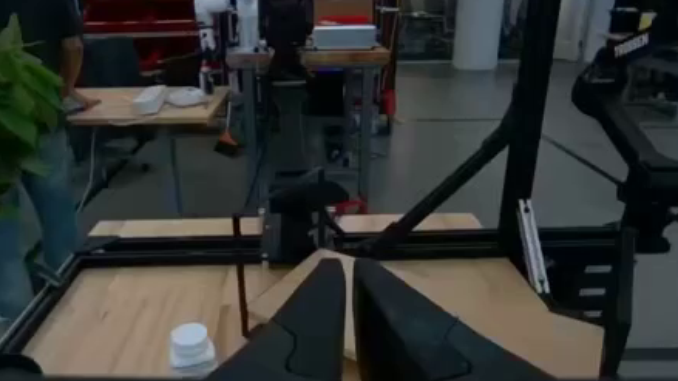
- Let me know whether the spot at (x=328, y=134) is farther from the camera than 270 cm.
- yes
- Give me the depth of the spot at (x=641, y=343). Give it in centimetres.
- Its depth is about 199.4 cm.
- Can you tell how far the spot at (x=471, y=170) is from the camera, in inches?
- Roughly 31.8 in.
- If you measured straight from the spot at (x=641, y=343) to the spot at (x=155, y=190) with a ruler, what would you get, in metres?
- My estimate is 2.850 m.
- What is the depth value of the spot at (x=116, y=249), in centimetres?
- About 85.3 cm.
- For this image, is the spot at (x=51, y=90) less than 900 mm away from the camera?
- yes
